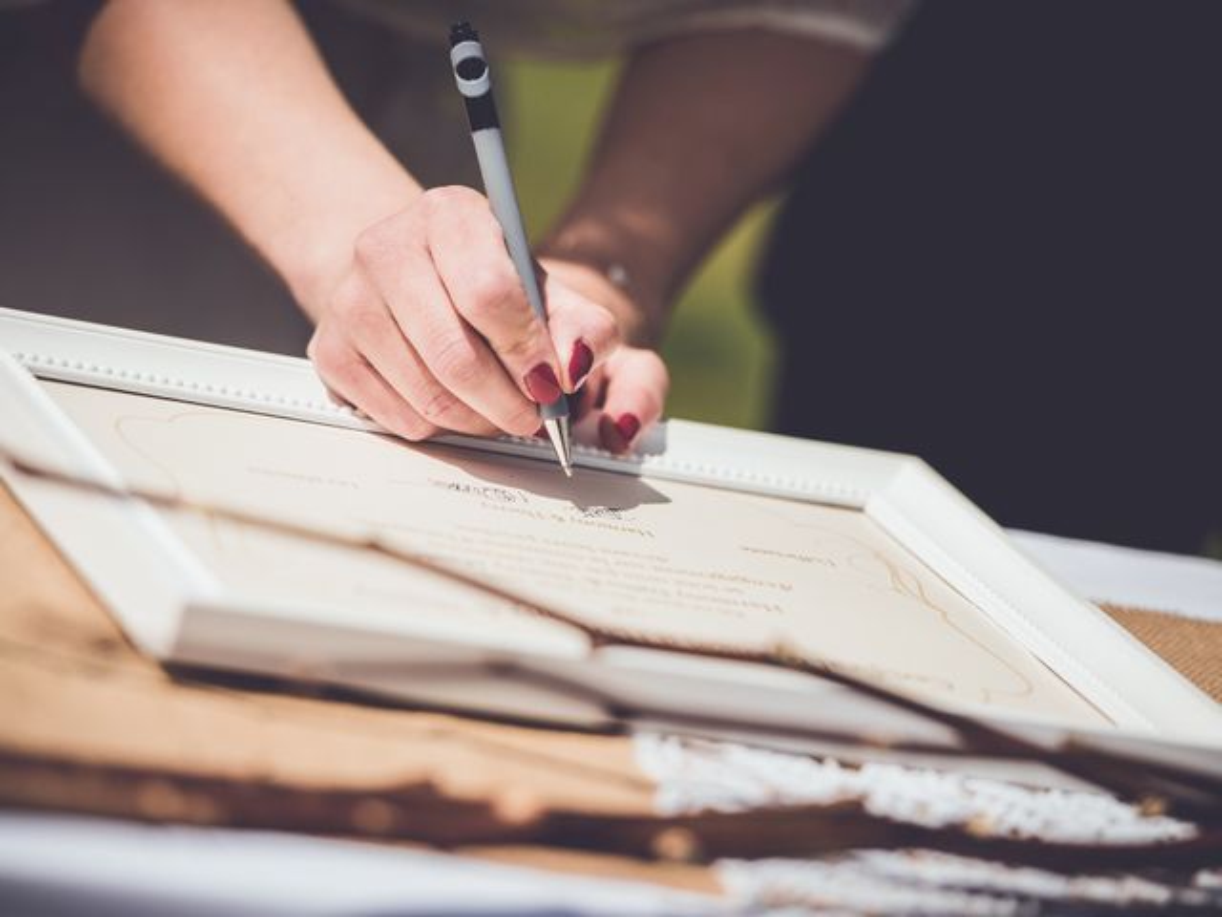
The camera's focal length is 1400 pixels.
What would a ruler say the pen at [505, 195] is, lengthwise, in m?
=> 0.133
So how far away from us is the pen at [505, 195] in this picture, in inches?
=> 15.9
